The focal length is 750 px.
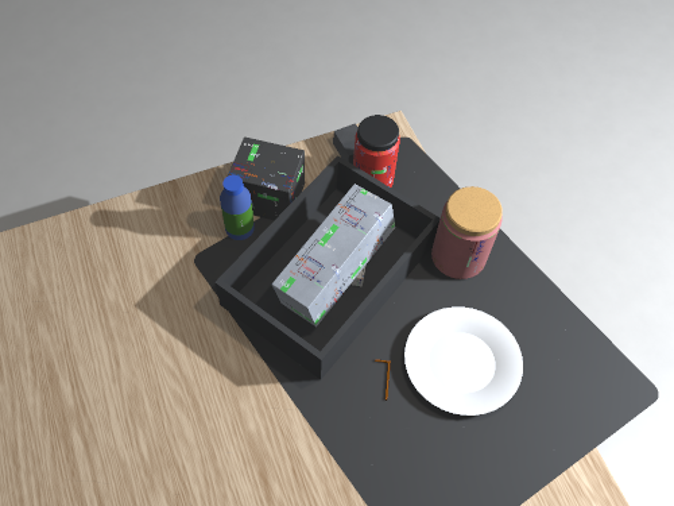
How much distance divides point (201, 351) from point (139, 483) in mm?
213

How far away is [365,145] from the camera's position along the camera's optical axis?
3.852 feet

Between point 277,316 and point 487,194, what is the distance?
36.3 centimetres

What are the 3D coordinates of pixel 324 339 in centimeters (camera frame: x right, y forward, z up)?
(-2.0, 114.0, -13.1)

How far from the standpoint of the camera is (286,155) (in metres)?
1.207

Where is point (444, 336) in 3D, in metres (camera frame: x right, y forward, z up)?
(0.161, 1.148, -0.127)

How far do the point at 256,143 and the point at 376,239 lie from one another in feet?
0.843

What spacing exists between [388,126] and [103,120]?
1.224 meters

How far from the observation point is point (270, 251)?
1.192 meters

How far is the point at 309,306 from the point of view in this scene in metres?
1.065

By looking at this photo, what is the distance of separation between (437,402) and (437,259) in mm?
232

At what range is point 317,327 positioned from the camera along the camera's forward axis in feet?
3.773

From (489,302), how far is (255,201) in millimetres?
404

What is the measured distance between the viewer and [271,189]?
1.177 m

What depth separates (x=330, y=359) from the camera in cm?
108.9

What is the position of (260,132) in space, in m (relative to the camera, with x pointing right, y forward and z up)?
(-0.216, 2.125, 0.339)

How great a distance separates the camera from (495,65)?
7.471 feet

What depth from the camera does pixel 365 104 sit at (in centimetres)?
218.8
